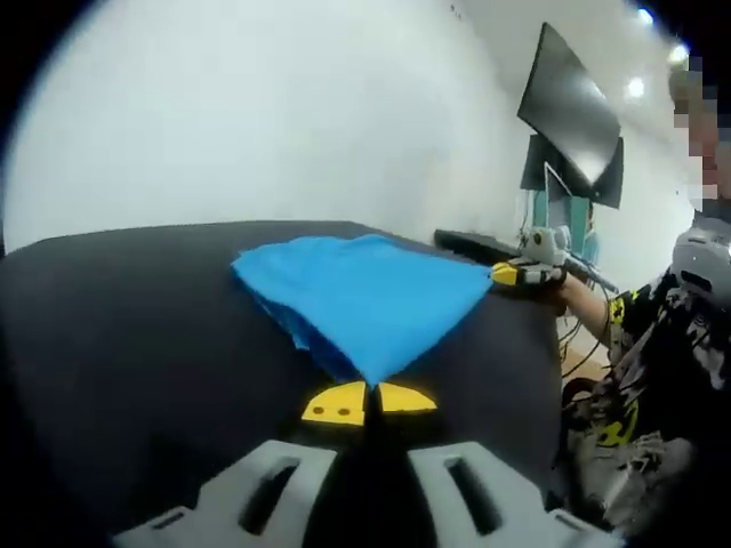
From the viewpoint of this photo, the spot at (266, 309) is 7.7 inches away.
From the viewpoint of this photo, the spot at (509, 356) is 7.4 inches away.
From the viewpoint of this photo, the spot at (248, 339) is 6.0 inches away.
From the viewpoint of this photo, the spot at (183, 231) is 14.7 inches away.
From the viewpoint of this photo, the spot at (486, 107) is 53.5 inches away.
